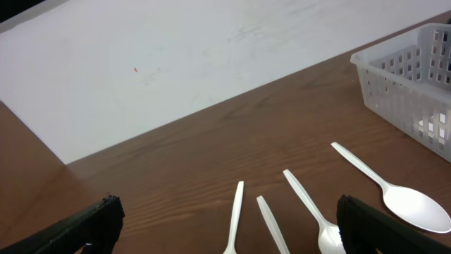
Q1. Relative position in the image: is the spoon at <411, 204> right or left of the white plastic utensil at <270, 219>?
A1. Right.

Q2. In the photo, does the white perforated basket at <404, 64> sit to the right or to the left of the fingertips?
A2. Right.

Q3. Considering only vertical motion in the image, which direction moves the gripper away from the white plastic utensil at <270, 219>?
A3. Up.

